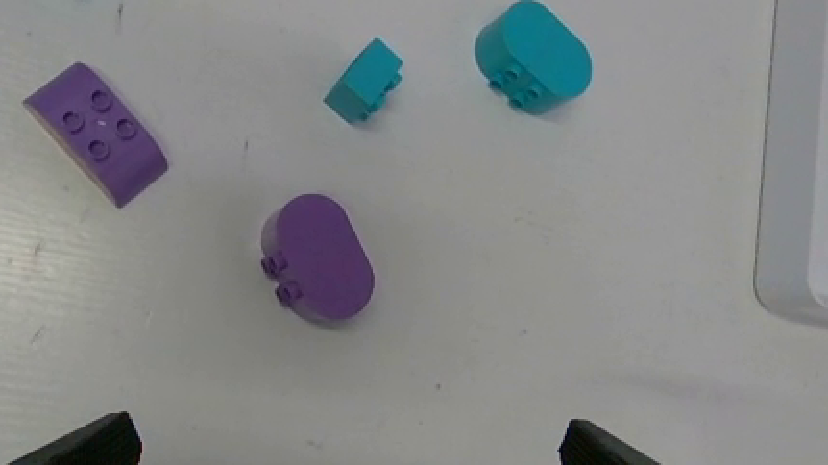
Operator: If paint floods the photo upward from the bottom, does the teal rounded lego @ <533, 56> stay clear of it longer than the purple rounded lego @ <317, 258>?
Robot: yes
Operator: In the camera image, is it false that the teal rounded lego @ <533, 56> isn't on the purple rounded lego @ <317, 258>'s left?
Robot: no
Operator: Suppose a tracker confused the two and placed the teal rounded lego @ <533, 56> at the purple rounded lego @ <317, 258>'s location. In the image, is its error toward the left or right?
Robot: left
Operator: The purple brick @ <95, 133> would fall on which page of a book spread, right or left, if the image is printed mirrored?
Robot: right
